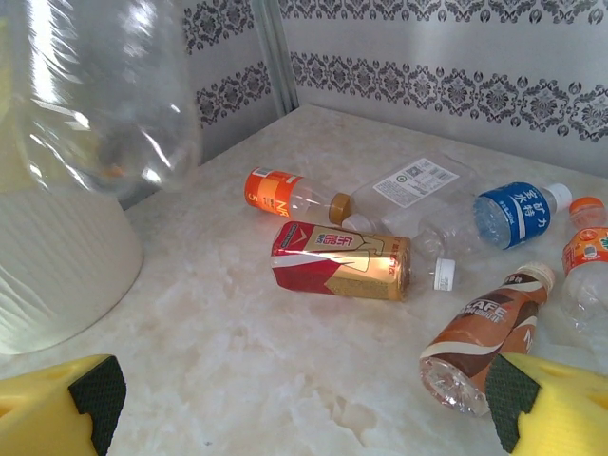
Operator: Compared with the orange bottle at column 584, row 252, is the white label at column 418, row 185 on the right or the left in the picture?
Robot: left
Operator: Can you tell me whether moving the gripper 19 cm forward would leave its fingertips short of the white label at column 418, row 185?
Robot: Yes.
